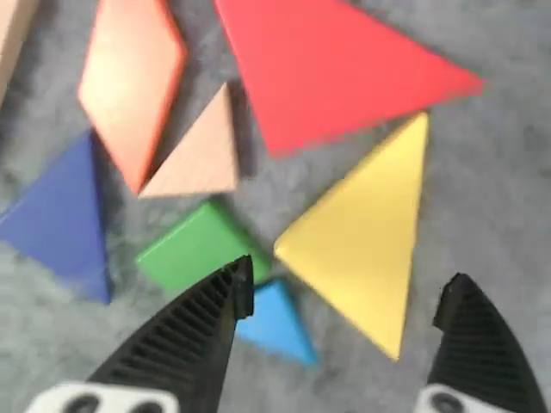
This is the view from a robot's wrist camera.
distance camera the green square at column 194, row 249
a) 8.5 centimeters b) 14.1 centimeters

b

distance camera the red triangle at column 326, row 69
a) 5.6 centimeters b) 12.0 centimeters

b

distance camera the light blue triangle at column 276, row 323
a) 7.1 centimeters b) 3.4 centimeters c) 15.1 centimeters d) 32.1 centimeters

c

